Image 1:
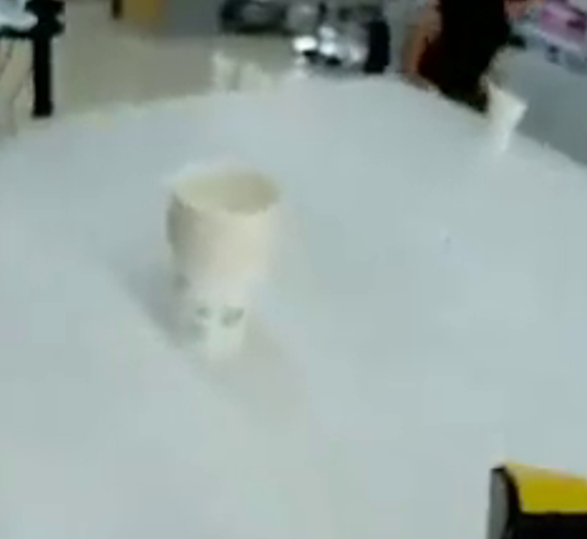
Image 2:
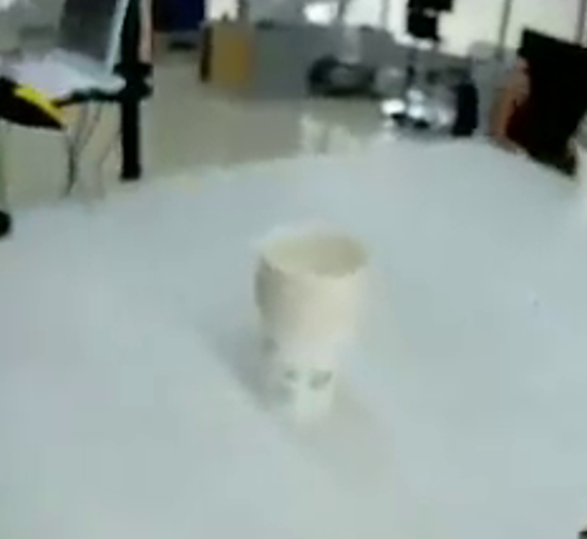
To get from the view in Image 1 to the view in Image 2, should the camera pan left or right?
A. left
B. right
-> A. left
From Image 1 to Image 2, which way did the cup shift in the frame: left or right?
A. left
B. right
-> B. right
